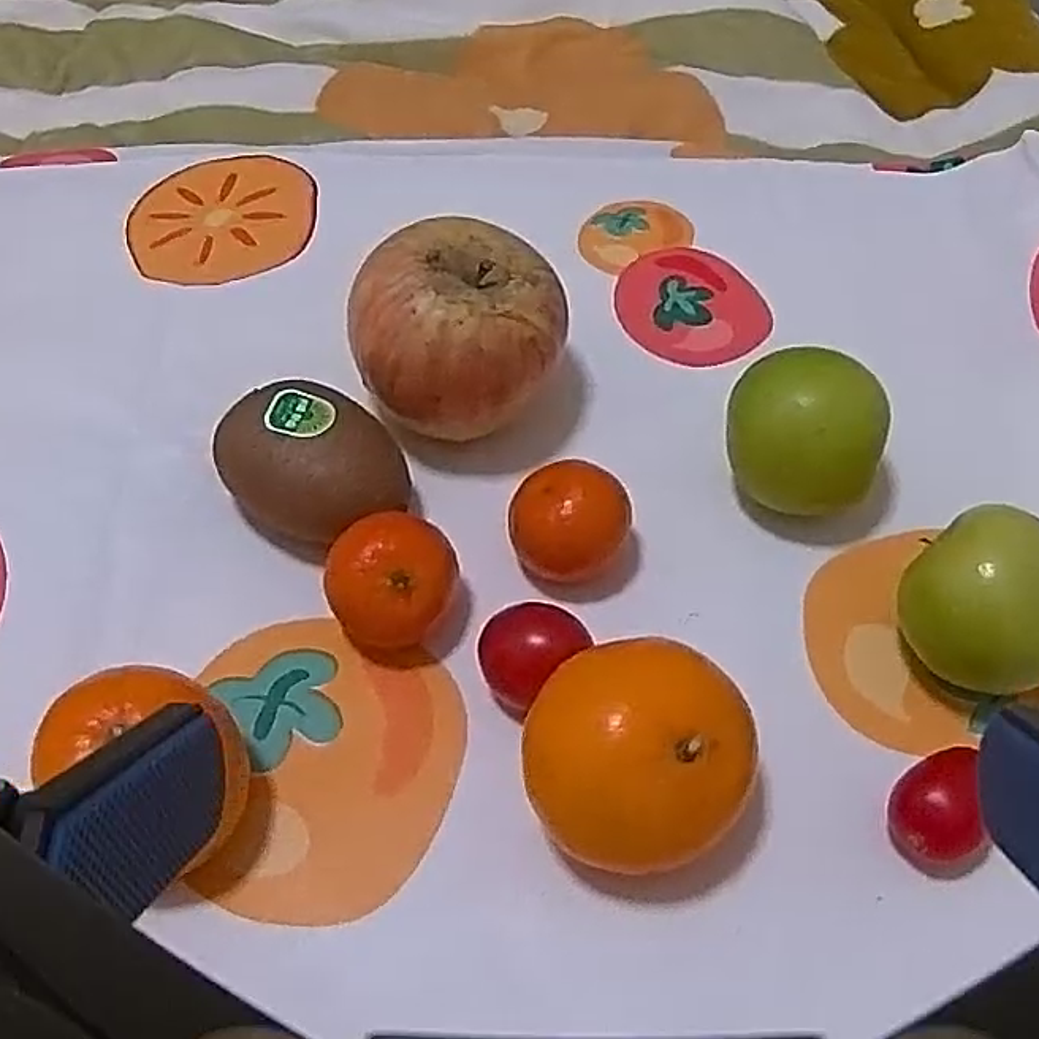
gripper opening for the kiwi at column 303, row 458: 0.052 meters.
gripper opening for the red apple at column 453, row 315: 0.068 meters.
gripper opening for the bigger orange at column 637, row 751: 0.058 meters.
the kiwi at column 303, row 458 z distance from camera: 0.346 meters.
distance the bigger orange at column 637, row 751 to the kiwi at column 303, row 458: 0.138 meters.
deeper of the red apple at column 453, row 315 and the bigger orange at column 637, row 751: The red apple.
